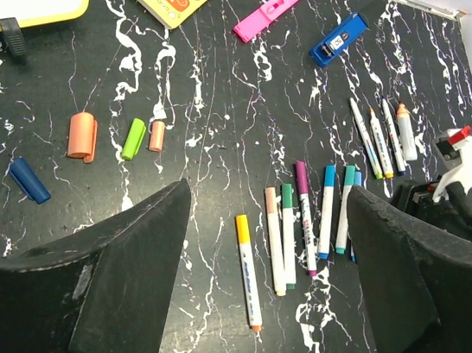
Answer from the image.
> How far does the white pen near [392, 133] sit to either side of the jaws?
19.6 centimeters to the right
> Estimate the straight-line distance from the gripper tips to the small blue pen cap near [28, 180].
24.6 centimeters
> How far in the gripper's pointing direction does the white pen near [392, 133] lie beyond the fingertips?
28.8 centimeters
